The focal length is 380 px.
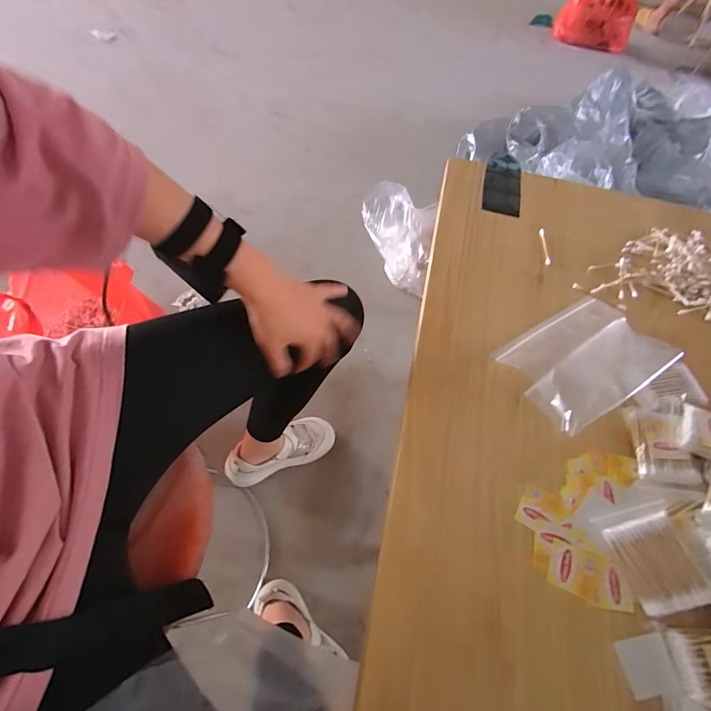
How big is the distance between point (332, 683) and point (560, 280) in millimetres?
560

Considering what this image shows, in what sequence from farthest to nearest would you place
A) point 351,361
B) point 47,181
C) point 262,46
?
point 262,46 → point 351,361 → point 47,181

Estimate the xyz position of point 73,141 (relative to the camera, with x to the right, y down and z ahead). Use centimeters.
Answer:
(-19.9, -15.1, 26.9)

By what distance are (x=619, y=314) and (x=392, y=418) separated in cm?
61.6

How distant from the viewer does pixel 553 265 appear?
1.838ft

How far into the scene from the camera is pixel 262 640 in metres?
0.409

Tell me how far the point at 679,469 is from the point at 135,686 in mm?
536

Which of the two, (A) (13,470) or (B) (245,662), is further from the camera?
(B) (245,662)

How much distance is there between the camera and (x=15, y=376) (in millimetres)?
319

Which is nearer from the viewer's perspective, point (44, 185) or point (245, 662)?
point (44, 185)

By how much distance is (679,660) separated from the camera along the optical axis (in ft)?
1.046

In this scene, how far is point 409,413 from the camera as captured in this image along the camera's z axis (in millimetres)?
467

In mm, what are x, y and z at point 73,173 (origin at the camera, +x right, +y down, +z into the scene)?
(-207, -134, 280)

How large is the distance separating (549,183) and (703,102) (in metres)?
1.682

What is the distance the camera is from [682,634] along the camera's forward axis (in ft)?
1.077

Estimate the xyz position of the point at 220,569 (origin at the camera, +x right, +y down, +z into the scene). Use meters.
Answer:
(-0.289, 0.460, 0.821)

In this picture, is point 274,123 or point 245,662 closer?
point 245,662

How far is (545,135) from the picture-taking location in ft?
4.162

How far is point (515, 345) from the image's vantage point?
1.550ft

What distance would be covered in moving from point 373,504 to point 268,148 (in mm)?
1514

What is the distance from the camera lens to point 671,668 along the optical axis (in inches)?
12.47

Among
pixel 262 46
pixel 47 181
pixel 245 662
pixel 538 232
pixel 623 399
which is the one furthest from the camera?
pixel 262 46

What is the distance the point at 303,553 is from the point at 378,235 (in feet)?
2.887
